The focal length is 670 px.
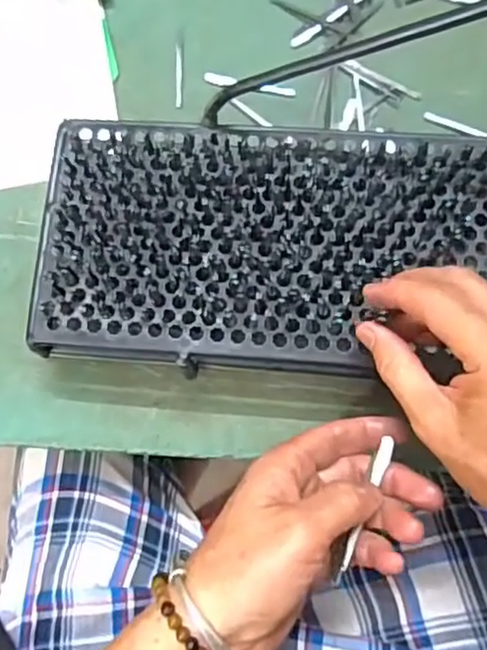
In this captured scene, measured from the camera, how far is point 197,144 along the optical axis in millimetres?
398

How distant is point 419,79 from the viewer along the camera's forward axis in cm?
49.3

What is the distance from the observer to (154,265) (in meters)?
0.387

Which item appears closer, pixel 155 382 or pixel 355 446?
pixel 355 446

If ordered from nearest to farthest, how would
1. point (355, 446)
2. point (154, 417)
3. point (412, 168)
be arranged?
point (355, 446), point (412, 168), point (154, 417)

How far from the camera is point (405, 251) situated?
1.256 feet

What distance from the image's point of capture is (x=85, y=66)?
491 millimetres

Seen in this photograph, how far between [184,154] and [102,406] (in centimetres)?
17.0

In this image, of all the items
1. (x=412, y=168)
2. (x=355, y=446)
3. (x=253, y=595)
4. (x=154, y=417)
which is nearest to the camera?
(x=253, y=595)

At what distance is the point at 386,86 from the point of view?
47.9cm

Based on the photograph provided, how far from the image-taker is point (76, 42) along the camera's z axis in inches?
19.46

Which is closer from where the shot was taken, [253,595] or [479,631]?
[253,595]

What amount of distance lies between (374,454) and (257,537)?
0.287 feet

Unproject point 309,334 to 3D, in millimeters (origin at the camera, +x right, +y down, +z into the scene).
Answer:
(36, 5, 376)

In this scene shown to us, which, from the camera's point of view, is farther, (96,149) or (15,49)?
(15,49)

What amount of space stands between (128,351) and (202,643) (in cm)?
15.7

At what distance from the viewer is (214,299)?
0.381 metres

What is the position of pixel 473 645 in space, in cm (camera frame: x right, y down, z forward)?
(13.6, 18.9, 42.5)

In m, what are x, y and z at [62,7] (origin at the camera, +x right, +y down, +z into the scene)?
(-0.140, -0.245, 0.490)

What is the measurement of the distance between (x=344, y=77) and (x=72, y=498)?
0.367 meters

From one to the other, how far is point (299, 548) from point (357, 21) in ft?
1.250

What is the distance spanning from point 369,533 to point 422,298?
4.72 inches

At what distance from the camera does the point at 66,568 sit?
46.6 cm
